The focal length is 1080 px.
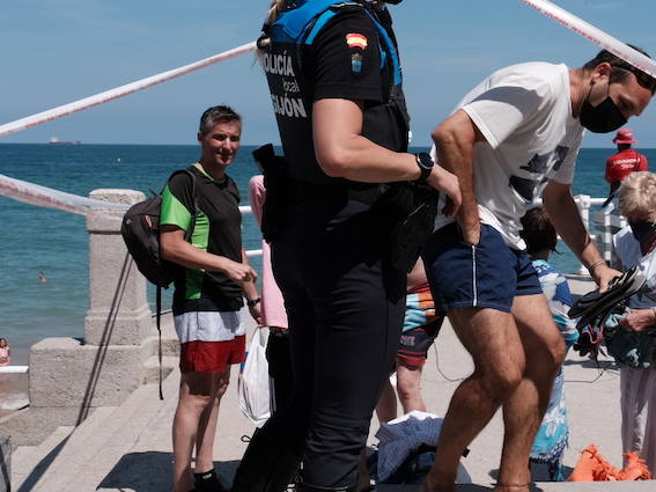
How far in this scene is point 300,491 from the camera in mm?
2870

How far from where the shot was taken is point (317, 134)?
103 inches

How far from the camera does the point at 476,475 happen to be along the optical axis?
6097 millimetres

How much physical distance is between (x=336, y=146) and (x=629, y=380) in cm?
328

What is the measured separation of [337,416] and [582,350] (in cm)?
328

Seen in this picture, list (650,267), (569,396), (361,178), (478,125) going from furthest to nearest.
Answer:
(569,396) → (650,267) → (478,125) → (361,178)

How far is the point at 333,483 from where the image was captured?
2789 mm

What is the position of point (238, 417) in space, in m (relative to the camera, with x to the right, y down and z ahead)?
(-0.61, 1.21, 8.00)

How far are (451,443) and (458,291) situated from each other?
1.75 feet

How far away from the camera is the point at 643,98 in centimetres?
363

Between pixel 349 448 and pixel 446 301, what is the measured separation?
88cm

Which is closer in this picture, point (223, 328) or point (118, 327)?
point (223, 328)

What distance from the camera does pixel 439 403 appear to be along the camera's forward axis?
7.74 meters

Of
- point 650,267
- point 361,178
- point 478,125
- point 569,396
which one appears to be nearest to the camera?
point 361,178

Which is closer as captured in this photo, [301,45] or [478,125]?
[301,45]

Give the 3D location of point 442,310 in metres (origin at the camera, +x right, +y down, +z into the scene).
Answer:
(0.39, 0.22, 3.69)

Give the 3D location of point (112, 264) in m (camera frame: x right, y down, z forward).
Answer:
(-1.55, 0.12, 8.31)

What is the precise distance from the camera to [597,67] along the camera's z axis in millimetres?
3654

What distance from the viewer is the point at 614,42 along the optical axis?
3651mm

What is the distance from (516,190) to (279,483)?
131cm

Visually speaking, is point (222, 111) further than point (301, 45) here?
Yes

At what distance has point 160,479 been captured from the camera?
645 centimetres

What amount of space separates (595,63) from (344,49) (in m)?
1.39
